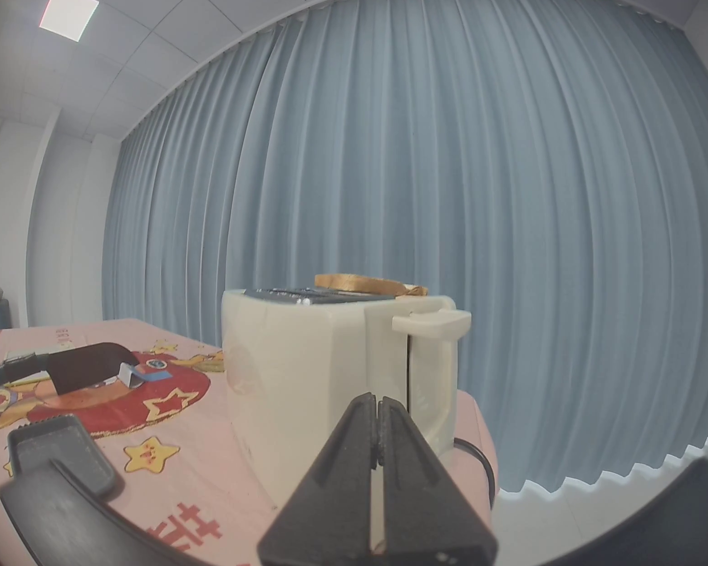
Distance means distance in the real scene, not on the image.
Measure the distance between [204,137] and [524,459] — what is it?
2561mm

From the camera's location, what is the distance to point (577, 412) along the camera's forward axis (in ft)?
1.966

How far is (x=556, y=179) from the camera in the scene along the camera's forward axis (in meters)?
0.632

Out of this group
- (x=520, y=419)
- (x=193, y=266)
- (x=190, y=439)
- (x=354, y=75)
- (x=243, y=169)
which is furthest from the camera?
(x=193, y=266)

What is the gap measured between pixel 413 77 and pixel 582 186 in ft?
2.770

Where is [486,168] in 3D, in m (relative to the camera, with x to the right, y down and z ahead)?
(0.478, -0.424, 0.724)

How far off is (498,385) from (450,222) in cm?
62.6

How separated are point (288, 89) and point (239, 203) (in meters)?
0.697

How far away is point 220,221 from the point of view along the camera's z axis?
1.192 meters

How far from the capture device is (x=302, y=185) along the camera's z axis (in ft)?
3.167

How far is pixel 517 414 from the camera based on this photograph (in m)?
0.704

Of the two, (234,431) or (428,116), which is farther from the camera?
(428,116)

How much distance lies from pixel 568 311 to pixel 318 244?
3.261ft

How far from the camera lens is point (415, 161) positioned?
0.817 meters

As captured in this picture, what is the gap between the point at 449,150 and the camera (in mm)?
739

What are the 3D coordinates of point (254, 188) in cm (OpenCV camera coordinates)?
(-51.5, -47.6, 112.1)

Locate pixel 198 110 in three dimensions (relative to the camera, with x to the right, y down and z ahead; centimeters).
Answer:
(-127.9, -134.6, 143.2)

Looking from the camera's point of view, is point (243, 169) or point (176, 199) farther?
point (176, 199)

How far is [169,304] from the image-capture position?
1.445m

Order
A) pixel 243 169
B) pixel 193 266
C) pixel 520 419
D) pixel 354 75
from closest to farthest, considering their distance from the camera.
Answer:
pixel 520 419
pixel 354 75
pixel 243 169
pixel 193 266

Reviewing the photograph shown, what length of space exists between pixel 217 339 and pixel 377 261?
3.291 ft

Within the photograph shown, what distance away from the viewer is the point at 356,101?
0.896 m

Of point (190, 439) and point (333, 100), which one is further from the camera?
point (333, 100)
